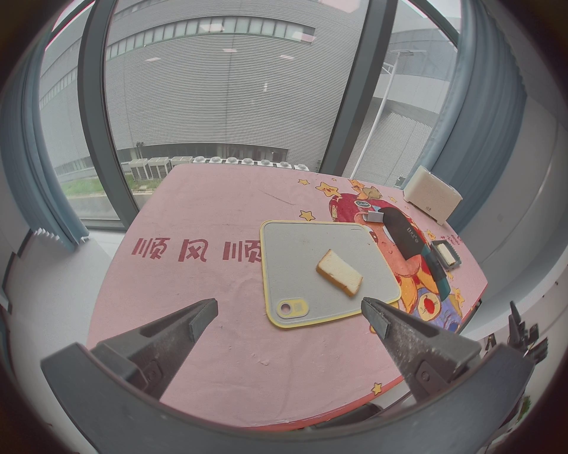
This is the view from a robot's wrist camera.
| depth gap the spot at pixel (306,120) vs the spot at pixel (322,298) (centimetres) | 53 |
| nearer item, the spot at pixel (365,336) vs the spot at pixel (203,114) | spot at pixel (365,336) |
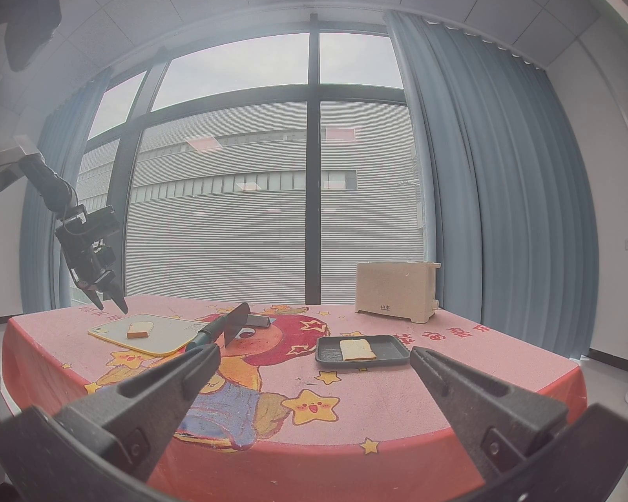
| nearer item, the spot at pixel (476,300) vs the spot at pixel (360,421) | spot at pixel (360,421) |
